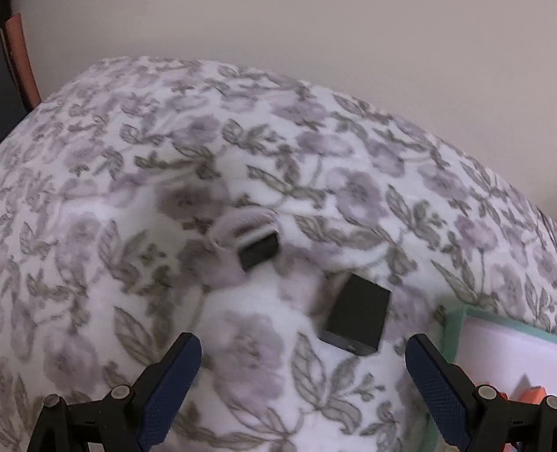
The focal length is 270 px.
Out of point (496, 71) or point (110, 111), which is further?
point (110, 111)

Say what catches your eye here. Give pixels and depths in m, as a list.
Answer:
- floral blanket (126, 223): 0.237 m

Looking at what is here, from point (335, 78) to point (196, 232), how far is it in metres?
0.322

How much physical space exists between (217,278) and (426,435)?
0.216 m

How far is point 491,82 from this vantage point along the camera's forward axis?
0.257 m

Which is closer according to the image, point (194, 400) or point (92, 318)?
point (194, 400)

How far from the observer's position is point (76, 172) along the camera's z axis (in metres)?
0.275

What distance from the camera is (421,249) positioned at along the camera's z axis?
23.9 centimetres

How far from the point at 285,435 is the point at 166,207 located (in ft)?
0.729

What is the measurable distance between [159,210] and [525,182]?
54.4 centimetres

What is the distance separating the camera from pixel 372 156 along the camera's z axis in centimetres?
30.5

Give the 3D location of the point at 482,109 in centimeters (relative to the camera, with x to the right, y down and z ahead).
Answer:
(29.3, -18.8, 29.1)

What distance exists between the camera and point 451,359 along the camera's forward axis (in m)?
0.158

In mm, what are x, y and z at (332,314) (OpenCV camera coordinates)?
(37, 61, 178)

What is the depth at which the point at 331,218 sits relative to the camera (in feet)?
0.809

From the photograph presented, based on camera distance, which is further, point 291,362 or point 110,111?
point 110,111

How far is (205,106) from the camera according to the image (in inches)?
13.59

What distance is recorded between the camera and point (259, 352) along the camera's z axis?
0.183 m
